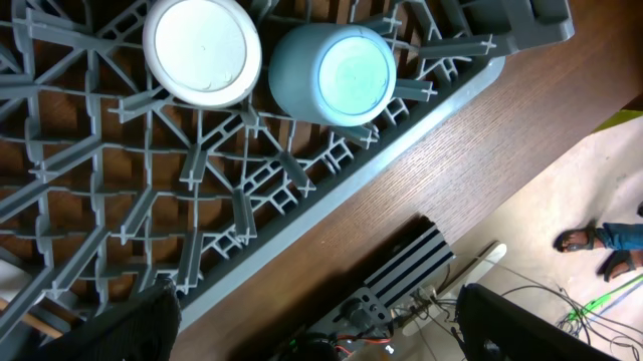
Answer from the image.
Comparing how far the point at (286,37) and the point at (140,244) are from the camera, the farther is the point at (140,244).
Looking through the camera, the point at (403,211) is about 36.9 cm away.
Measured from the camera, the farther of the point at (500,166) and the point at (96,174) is the point at (500,166).
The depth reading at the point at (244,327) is 36.1 cm.
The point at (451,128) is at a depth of 35.0 cm.
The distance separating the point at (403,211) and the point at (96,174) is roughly 29.5 cm.
